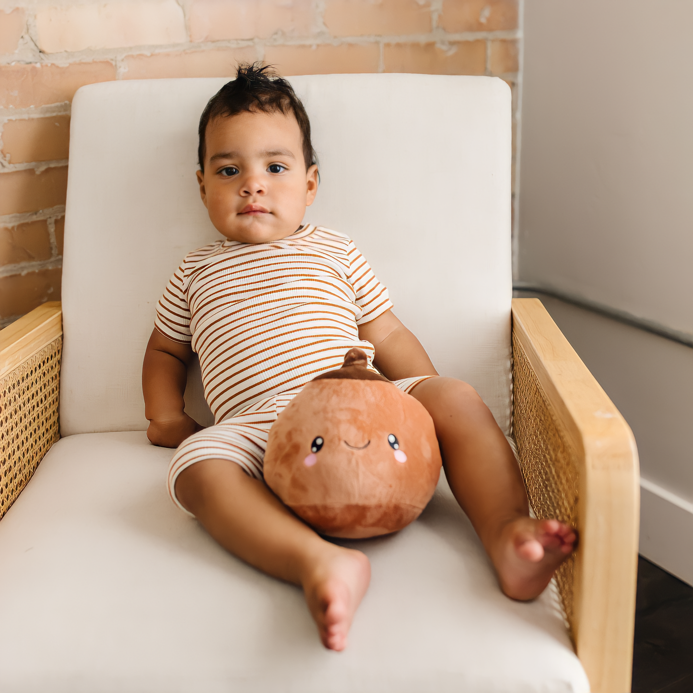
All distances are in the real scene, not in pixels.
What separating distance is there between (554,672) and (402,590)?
141 millimetres

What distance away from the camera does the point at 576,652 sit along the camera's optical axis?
52 centimetres

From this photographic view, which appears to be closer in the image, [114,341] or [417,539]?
[417,539]

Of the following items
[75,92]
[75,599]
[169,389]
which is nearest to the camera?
[75,599]

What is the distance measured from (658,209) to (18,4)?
3.80ft

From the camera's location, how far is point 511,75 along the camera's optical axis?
1.26m

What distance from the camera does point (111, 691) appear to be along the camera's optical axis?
52 centimetres

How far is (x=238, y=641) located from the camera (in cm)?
53

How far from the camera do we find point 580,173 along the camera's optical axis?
1207mm

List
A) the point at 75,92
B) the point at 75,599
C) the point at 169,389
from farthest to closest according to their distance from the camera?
the point at 75,92 → the point at 169,389 → the point at 75,599

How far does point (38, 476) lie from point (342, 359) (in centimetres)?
44

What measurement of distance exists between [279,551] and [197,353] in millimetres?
467

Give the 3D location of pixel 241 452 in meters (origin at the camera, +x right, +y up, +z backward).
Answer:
(-0.12, -0.12, -0.70)

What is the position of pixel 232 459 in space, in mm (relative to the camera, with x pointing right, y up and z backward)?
(-126, -126, -686)

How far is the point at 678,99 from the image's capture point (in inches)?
38.6

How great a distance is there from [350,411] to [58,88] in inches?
35.2

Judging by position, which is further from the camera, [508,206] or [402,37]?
[402,37]

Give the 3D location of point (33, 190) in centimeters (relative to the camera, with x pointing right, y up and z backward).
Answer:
(-58, 29, -114)

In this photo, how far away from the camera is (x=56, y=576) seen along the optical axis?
0.61 m

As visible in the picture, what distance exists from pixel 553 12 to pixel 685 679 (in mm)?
1170

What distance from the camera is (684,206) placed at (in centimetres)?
100

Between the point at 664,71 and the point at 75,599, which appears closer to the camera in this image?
the point at 75,599

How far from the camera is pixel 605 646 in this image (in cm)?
52
